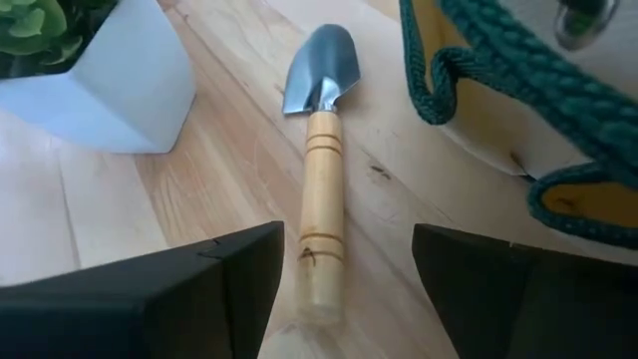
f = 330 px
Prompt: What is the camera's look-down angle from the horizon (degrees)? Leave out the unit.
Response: 58

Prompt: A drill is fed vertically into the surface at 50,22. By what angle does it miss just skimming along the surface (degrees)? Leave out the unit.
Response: 28

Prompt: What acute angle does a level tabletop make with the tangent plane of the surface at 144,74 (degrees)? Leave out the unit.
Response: 80

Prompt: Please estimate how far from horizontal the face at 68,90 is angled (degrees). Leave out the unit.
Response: 83

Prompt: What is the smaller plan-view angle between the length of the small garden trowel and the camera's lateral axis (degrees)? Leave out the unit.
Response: 85

